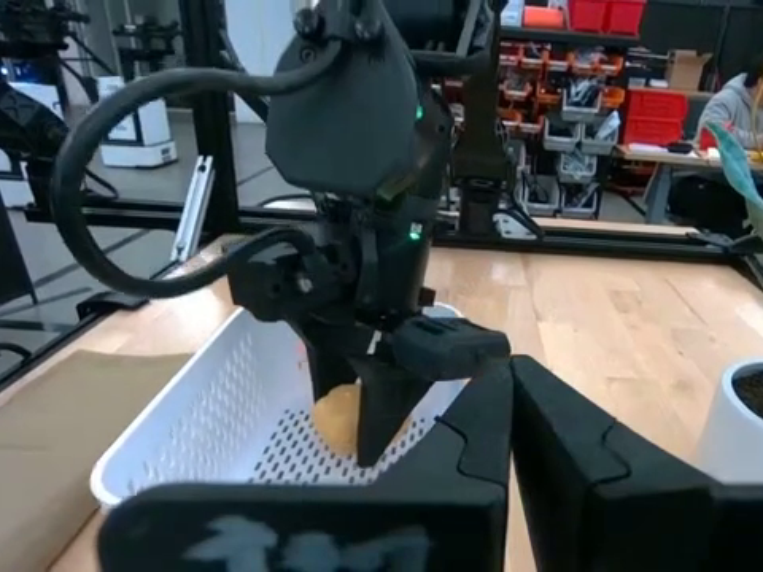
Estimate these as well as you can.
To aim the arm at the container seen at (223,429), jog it 14.8 centimetres to the left and 13.0 centimetres down.
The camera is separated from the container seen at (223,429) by 30.4 centimetres.
